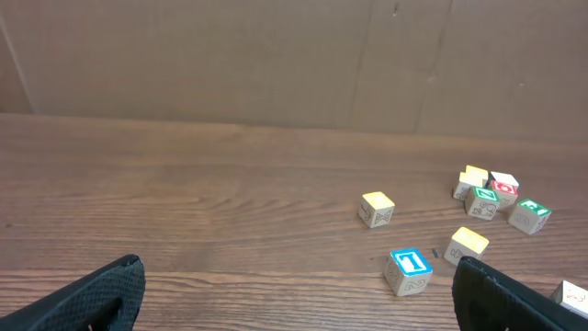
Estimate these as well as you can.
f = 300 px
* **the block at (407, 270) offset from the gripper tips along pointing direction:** 14 centimetres
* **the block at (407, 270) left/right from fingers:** 10 centimetres to the right
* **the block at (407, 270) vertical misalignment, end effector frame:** 14 centimetres down
